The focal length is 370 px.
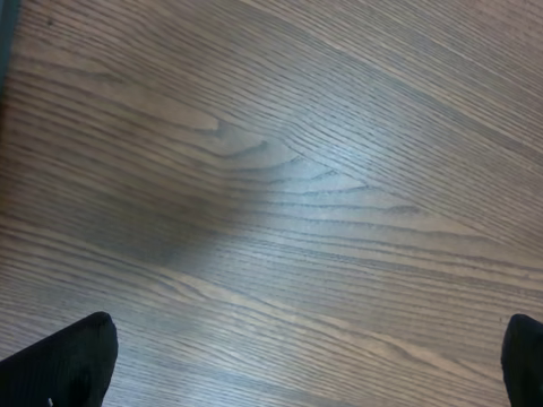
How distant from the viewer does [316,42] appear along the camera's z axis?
0.946 ft

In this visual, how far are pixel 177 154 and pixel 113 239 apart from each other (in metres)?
0.081

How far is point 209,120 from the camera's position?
28.7cm

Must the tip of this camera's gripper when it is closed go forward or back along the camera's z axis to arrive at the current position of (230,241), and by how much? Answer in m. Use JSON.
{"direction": "forward", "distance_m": 0.206}

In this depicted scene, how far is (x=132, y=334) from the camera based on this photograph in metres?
0.302

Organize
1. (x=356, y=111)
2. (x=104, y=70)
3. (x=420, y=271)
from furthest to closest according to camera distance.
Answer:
(x=420, y=271), (x=356, y=111), (x=104, y=70)

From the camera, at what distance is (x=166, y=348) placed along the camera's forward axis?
307 mm

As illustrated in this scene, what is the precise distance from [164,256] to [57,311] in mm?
89

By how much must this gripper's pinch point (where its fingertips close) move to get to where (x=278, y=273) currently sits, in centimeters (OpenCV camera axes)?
(-0.1, 2.4, 21.5)

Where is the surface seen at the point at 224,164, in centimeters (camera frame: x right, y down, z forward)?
(-3.6, -3.0, 29.2)

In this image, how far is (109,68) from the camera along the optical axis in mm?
274

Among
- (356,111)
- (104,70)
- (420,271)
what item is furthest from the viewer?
(420,271)

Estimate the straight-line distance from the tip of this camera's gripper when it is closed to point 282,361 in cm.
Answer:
24.9

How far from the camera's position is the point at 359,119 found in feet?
0.985

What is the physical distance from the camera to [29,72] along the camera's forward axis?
269mm

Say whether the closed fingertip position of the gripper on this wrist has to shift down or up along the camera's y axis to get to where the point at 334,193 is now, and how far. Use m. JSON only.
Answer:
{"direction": "up", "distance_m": 0.042}

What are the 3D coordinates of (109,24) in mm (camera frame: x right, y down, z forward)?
(-114, -127, 270)

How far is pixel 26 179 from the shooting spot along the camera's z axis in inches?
10.94

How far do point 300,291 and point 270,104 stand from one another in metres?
0.157

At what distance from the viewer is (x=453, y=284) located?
33.1 cm

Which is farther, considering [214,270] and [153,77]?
[214,270]

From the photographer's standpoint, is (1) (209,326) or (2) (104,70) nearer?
(2) (104,70)

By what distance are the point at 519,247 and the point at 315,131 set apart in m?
0.233

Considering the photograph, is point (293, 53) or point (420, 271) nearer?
point (293, 53)

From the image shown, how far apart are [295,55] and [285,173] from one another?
0.093 metres

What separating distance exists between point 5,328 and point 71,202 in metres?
0.107

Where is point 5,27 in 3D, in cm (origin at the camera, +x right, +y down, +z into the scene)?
(-16.5, -11.0, 24.4)
